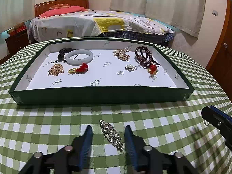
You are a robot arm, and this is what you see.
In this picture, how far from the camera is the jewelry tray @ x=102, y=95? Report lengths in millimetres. 140
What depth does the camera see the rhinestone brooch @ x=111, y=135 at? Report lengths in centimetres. 12.5
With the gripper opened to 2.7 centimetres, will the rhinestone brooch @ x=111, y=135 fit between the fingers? yes
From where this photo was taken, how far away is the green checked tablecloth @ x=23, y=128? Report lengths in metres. 0.114
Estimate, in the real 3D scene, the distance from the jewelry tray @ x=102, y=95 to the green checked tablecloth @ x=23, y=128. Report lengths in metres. 0.130
